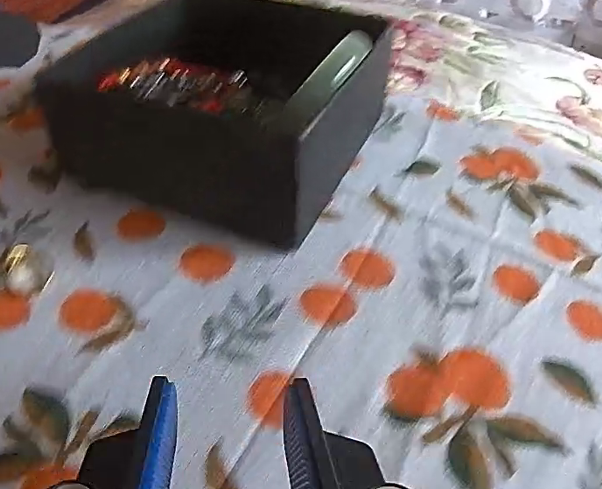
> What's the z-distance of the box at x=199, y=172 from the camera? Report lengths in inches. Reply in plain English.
I'd estimate 7.9 inches.
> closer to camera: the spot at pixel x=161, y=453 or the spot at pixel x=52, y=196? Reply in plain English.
The spot at pixel x=161, y=453 is closer to the camera.
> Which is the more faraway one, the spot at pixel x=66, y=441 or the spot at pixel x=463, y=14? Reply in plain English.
The spot at pixel x=463, y=14 is deeper.
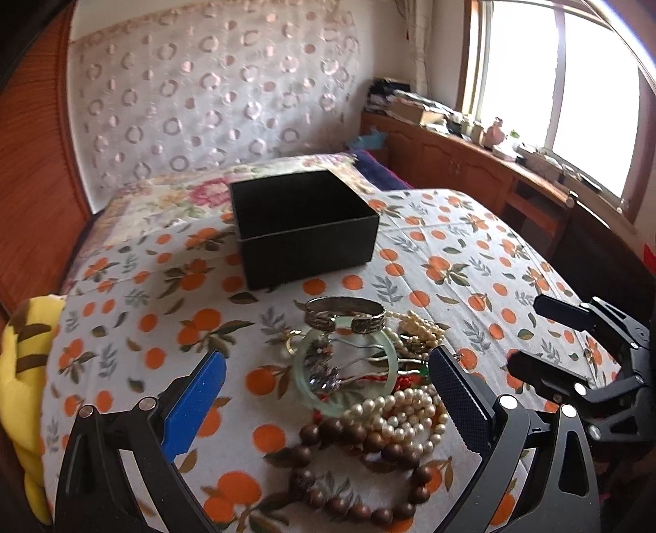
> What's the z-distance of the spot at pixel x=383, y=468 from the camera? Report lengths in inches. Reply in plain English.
I'd estimate 4.8 inches.
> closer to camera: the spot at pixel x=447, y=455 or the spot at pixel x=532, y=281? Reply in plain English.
The spot at pixel x=447, y=455 is closer to the camera.
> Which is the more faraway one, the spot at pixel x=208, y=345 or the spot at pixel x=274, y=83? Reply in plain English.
The spot at pixel x=274, y=83 is deeper.
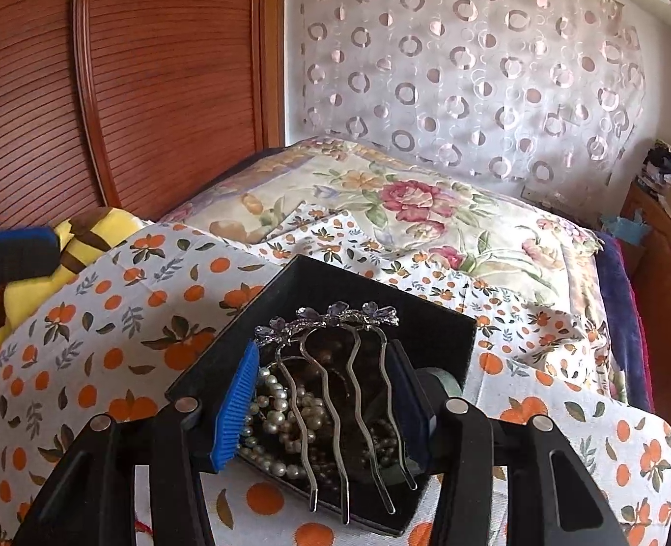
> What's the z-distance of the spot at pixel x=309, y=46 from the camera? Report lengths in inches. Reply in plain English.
I'd estimate 64.8 inches.
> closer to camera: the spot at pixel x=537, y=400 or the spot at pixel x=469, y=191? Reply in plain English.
The spot at pixel x=537, y=400 is closer to the camera.
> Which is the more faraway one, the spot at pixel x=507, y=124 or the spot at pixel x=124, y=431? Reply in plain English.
The spot at pixel x=507, y=124 is deeper.
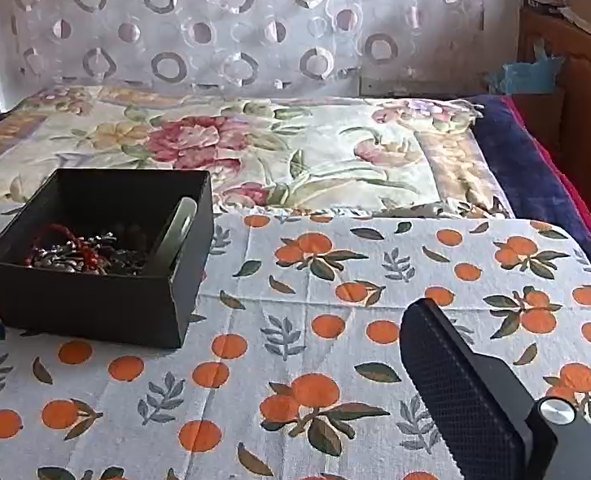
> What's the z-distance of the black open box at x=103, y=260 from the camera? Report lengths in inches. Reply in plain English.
I'd estimate 12.4 inches.
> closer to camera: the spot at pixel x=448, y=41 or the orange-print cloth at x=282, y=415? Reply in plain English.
The orange-print cloth at x=282, y=415 is closer to the camera.
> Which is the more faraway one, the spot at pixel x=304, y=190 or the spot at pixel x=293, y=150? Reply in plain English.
The spot at pixel x=293, y=150 is deeper.
